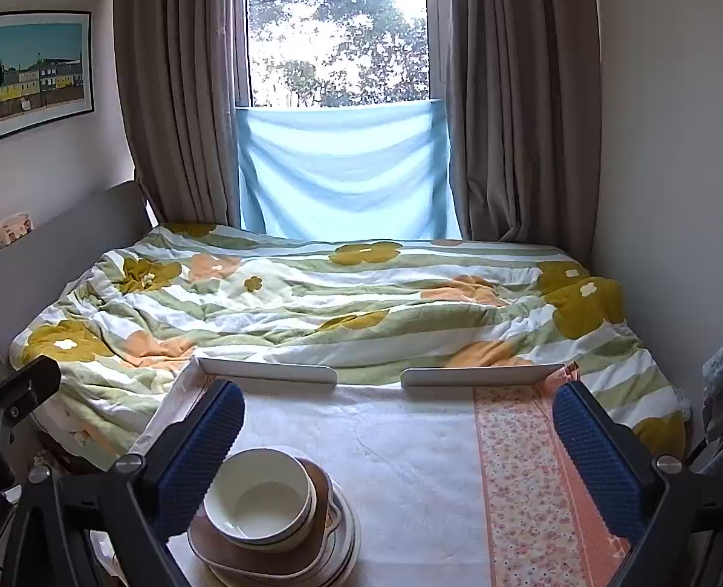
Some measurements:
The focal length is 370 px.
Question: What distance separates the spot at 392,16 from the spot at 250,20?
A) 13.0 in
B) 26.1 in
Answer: B)

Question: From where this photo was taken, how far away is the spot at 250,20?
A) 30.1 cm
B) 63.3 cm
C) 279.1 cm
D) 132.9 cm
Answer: D)

